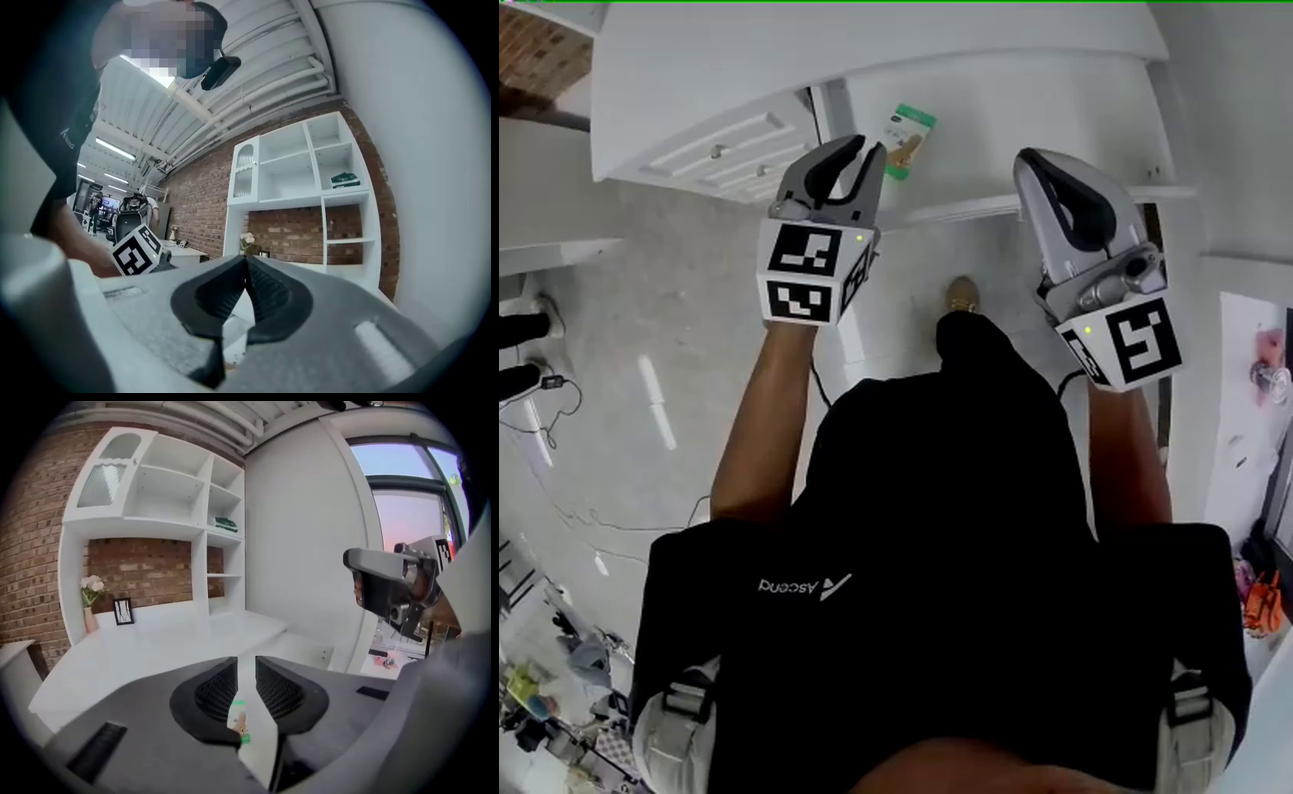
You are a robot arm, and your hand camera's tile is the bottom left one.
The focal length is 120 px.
[INFO] camera depth of point column 333, row 600: 26.3 inches
[INFO] camera depth of point column 199, row 621: 23.5 inches
[INFO] camera depth of point column 219, row 498: 27.4 inches
[INFO] camera depth of point column 267, row 580: 40.7 inches
[INFO] camera depth of point column 184, row 639: 15.8 inches
